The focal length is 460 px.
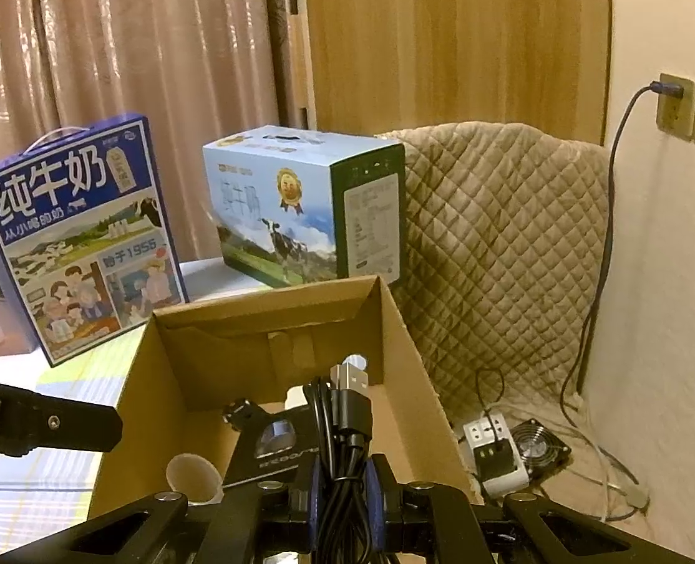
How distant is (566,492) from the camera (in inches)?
26.53

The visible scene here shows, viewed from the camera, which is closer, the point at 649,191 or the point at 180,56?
the point at 649,191

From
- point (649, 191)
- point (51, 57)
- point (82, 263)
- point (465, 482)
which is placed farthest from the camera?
point (51, 57)

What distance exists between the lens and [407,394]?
1.173 ft

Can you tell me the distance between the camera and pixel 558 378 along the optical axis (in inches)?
33.17

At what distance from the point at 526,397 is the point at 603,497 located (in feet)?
0.83

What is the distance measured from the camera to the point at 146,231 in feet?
1.87

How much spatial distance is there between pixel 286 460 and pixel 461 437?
0.56m

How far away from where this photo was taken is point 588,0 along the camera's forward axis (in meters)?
0.60

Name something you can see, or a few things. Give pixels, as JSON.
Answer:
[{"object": "coiled black USB cable", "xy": [343, 450]}]

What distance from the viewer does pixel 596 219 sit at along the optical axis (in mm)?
729

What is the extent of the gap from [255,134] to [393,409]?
1.480 feet

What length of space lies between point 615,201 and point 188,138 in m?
1.27

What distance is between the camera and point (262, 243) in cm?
63.5

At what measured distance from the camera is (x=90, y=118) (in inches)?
53.66

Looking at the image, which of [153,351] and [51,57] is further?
[51,57]

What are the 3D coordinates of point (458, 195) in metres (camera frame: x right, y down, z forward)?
(0.170, -0.135, 0.701)

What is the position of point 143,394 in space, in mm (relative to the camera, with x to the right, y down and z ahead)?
(-161, 85, 336)
